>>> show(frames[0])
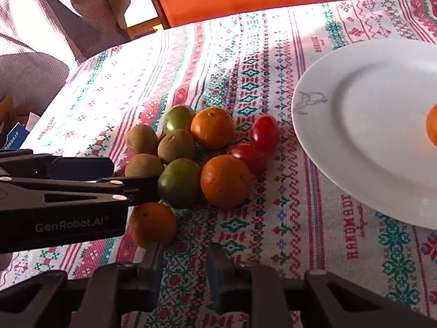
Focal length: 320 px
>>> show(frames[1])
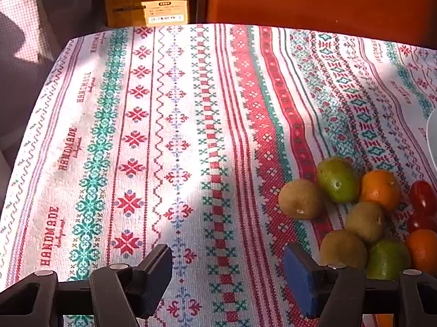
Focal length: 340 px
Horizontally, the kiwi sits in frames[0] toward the left.
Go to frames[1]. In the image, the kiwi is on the right.
